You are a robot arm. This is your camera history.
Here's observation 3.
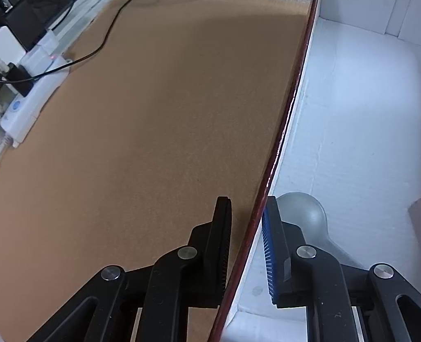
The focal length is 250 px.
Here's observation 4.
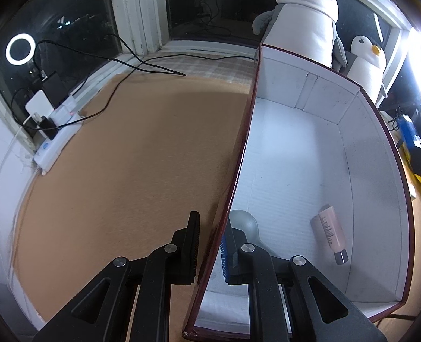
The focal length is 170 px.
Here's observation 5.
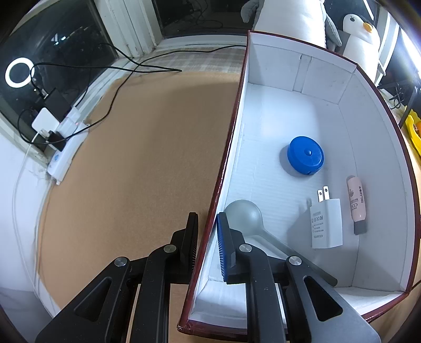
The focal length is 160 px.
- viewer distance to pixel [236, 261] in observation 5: 7.2 centimetres.
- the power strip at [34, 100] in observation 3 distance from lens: 25.2 centimetres.
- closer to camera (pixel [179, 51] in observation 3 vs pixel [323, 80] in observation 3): Pixel [323, 80] in observation 3.
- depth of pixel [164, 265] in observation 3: 7.9 centimetres.
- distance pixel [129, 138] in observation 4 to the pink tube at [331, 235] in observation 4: 29.3 centimetres.
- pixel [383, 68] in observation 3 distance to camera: 18.8 centimetres.
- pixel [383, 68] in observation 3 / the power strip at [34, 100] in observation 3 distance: 39.9 centimetres.
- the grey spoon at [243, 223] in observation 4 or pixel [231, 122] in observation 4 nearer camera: The grey spoon at [243, 223] in observation 4.
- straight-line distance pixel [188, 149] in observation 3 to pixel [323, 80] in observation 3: 13.2 centimetres.
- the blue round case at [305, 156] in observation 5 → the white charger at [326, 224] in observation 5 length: 8.3 centimetres.
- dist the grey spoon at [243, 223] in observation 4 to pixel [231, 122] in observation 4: 14.5 centimetres.
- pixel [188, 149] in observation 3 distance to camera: 20.1 centimetres.
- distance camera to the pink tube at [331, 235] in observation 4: 14.2 centimetres.
